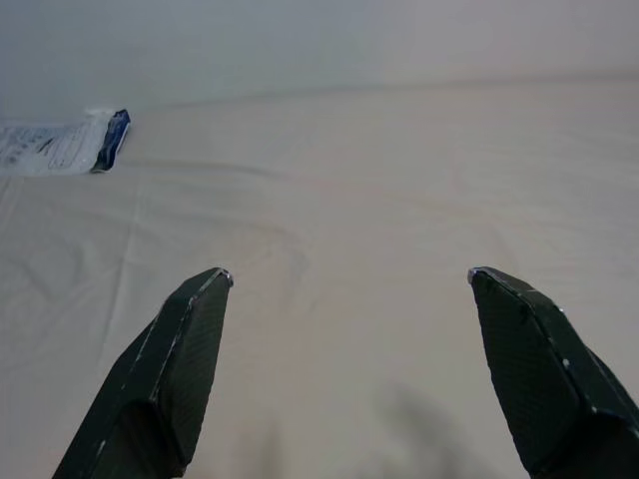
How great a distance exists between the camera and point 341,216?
0.577m

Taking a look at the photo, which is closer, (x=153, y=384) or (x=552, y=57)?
(x=153, y=384)

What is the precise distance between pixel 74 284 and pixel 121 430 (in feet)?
1.903

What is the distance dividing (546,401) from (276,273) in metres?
0.449

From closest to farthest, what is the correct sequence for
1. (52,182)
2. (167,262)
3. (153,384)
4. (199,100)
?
(153,384) → (167,262) → (52,182) → (199,100)

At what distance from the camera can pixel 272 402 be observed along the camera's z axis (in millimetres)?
393

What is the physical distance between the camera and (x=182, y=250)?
0.567 metres

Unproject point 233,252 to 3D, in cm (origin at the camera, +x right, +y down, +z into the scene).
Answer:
(-12.1, 2.0, 54.9)

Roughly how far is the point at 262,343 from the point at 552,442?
392 millimetres

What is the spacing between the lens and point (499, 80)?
879 millimetres

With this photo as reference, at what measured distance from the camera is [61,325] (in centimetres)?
50.6

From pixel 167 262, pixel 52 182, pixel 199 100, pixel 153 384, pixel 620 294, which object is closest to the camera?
pixel 153 384

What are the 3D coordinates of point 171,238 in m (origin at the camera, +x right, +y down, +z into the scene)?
(-0.220, 0.000, 0.590)

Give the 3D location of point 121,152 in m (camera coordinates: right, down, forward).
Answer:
(-0.386, -0.165, 0.779)

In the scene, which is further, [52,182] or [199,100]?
[199,100]

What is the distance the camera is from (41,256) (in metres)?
0.601

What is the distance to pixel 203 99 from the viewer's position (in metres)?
0.862

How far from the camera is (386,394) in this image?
0.385 m

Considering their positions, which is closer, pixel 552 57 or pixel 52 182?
pixel 52 182

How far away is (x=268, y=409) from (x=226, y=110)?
0.636 meters

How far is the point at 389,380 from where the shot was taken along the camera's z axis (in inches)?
15.53

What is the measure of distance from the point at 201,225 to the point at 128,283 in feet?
0.420

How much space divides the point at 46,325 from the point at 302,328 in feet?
1.082
